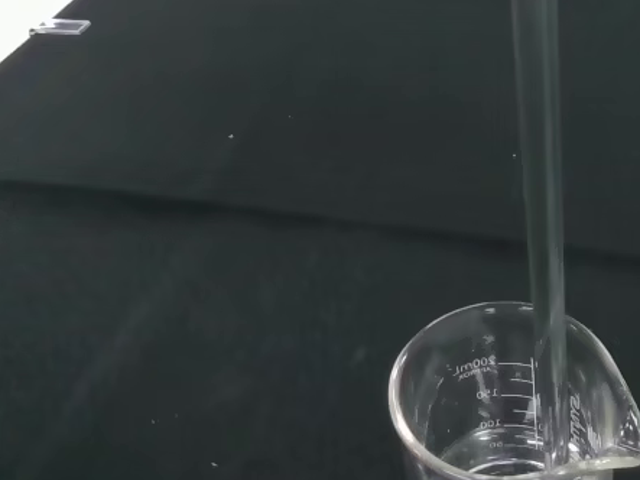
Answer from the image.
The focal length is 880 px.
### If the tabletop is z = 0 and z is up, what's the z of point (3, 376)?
0.0 cm

